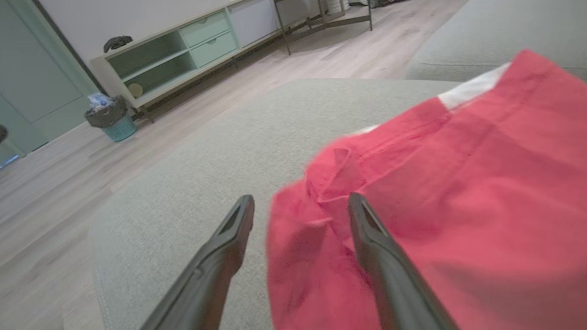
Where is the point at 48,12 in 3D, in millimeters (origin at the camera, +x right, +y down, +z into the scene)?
(-1566, -981, 1518)

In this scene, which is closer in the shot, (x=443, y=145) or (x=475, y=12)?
(x=443, y=145)

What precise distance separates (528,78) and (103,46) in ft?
7.714

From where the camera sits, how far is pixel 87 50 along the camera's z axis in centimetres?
169.9

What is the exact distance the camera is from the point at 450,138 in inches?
4.95

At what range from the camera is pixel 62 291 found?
30.33 inches

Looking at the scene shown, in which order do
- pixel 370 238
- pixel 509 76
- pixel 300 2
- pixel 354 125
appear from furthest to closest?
pixel 300 2 > pixel 354 125 > pixel 509 76 > pixel 370 238

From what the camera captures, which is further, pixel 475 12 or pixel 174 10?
pixel 174 10

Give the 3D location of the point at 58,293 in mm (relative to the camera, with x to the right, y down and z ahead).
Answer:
(-818, 443, 774)

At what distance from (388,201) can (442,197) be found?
0.025 metres

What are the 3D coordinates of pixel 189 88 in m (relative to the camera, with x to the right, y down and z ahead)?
(-0.958, -0.702, 2.276)

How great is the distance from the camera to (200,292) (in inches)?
2.46

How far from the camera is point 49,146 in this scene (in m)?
2.268

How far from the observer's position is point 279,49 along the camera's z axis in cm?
248.3

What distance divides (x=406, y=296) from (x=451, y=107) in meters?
0.118

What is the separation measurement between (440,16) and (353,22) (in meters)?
0.665

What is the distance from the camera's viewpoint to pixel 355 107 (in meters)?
0.320

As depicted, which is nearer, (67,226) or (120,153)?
(67,226)

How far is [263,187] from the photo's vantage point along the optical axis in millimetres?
246

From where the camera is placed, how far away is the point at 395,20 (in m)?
2.129

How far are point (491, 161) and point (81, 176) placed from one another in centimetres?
199.1

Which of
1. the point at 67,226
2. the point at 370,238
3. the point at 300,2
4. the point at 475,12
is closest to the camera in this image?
the point at 370,238

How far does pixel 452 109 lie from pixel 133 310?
0.287 m
